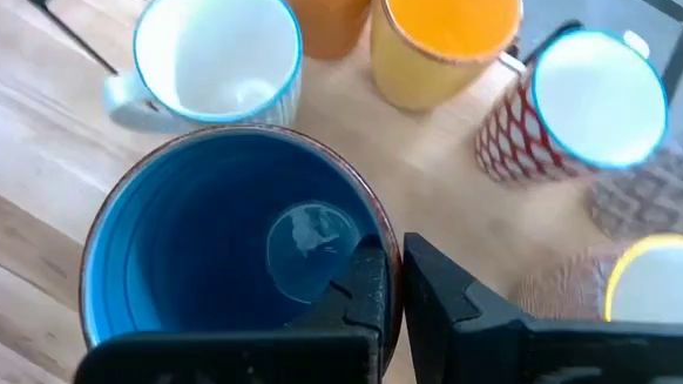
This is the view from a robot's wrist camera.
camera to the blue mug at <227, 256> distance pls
14.9 cm
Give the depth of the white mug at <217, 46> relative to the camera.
21.7 cm
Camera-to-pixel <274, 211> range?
15.6 cm
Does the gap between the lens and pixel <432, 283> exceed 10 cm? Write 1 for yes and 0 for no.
0
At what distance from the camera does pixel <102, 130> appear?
33.5 cm
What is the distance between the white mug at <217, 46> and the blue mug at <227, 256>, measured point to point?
13.0 cm
